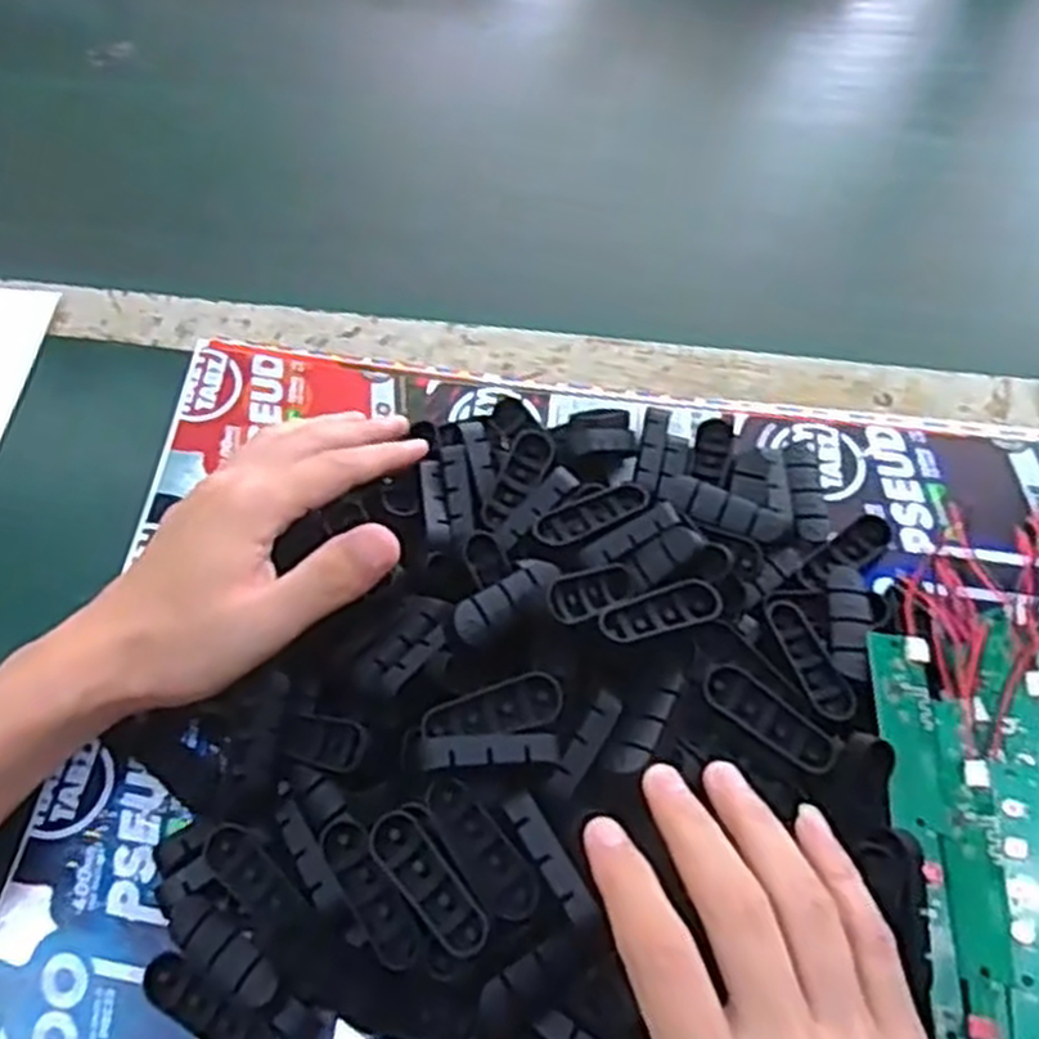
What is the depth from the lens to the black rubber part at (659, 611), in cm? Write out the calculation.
Edge pixels: (601, 632), (719, 592)
Real size parallel to the image plane ≈ 4.6 cm
Apparent size = √((719 − 601)² + (632 − 592)²) = 125 px
Focal length ≈ 980 px
Depth = focal length × real size ÷ apparent size = 980 × 4.6 ÷ 125 = 36.1 cm
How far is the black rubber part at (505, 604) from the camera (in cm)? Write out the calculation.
Edge pixels: (455, 637), (558, 569)
Real size parallel to the image plane ≈ 4.5 cm
Apparent size = √((558 − 455)² + (637 − 569)²) = 123 px
Depth = focal length × real size ÷ apparent size = 980 × 4.5 ÷ 123 = 35.9 cm
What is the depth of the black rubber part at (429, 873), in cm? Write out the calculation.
Edge pixels: (387, 813), (471, 958)
Real size parallel to the image plane ≈ 5.4 cm
Apparent size = √((471 − 387)² + (958 − 813)²) = 168 px
Depth = focal length × real size ÷ apparent size = 980 × 5.4 ÷ 168 = 31.5 cm
